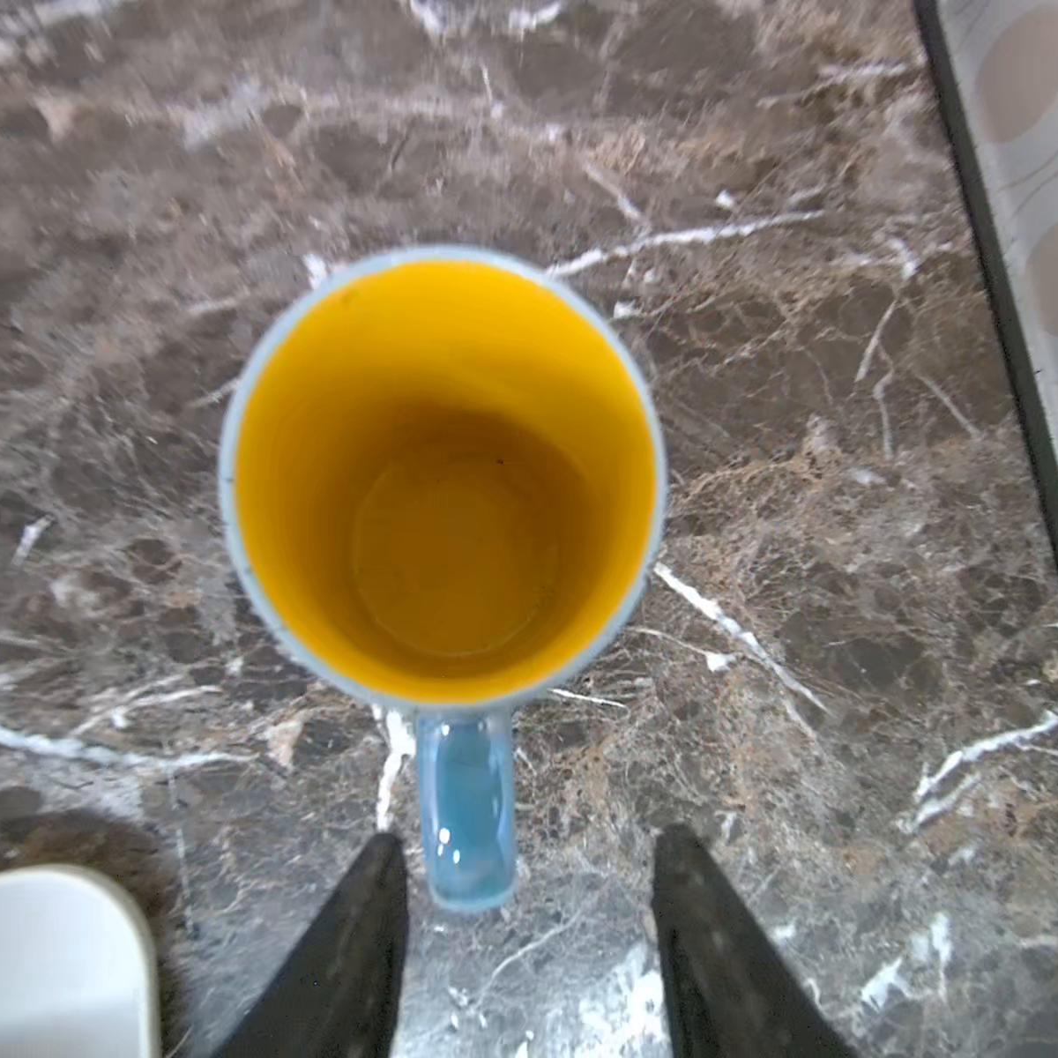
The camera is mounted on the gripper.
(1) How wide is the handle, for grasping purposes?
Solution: 1.8 cm
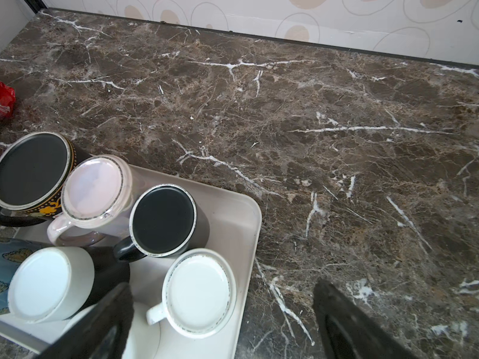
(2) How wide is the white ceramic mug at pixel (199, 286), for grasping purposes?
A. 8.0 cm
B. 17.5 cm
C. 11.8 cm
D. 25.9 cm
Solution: A
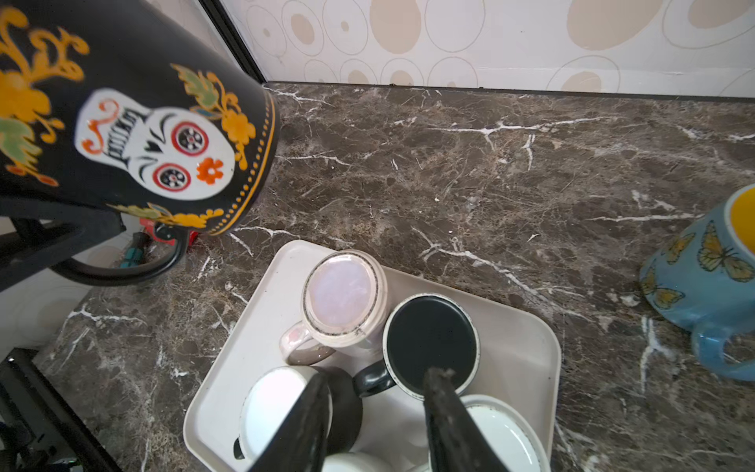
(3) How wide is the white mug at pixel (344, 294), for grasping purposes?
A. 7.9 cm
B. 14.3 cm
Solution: A
